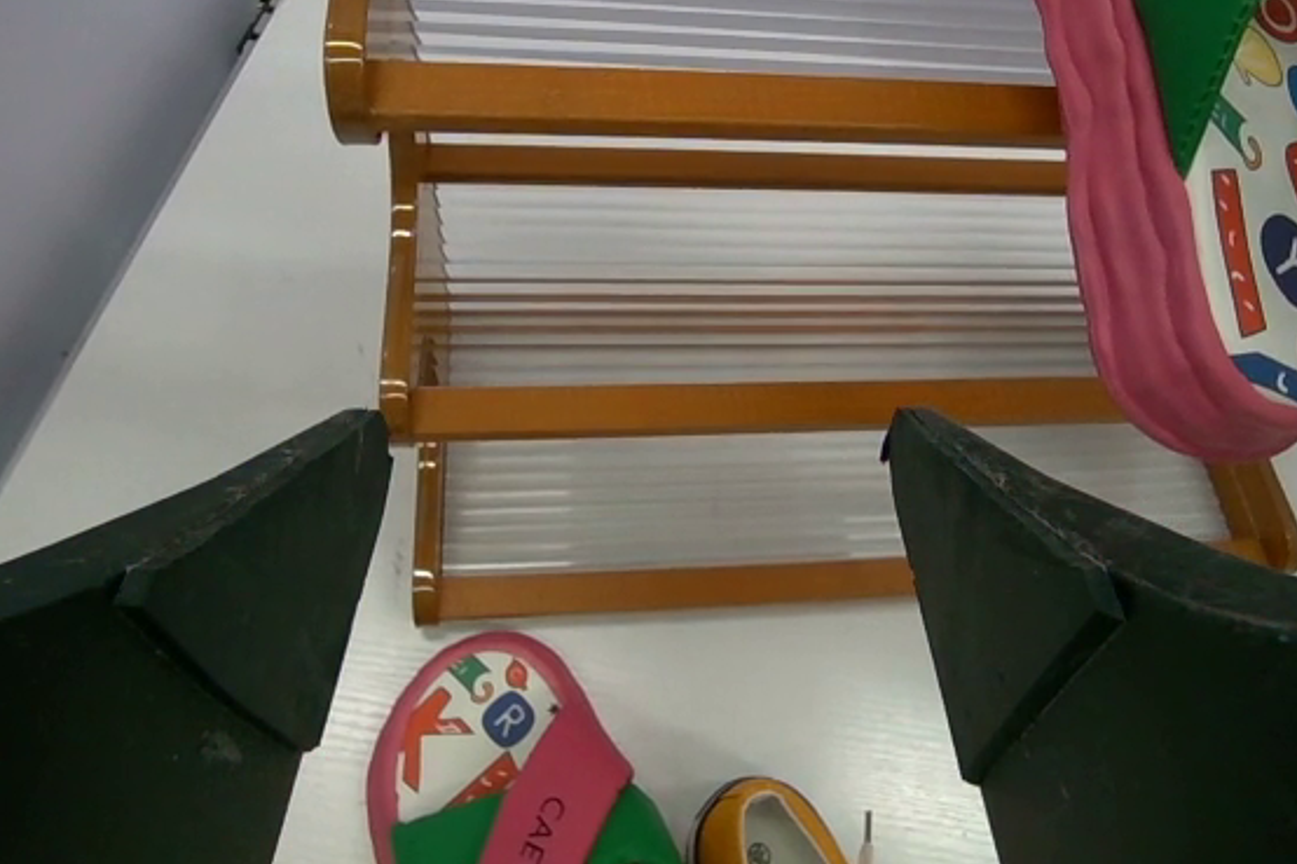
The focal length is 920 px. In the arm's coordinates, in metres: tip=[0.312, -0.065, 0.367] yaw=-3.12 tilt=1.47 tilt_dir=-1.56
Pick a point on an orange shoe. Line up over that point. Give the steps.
Orange shoe: pixel (757, 827)
Going straight down, the gripper lands at: (563, 731)
Error right in the picture: about 0.086 m
Error up in the picture: about -0.035 m
Picture right, in the arm's axes = (cos(yaw), sin(yaw)) = (cos(-3.12), sin(-3.12)) = (-1.000, -0.022)
Picture up, in the arm's axes = (-sin(yaw), cos(yaw)) = (0.022, -1.000)
Move = error right * picture right + error up * picture up = 0.086 * (-1.000, -0.022) + (-0.035) * (0.022, -1.000) = (-0.087, 0.033) m
Goal = tip + move = (0.312, -0.065) + (-0.087, 0.033) = (0.225, -0.032) m
Distance to move = sqrt((-0.087)^2 + 0.033^2) = 0.093 m
Already lined up (within 0.02 m)? 0.093 >= 0.02, so no
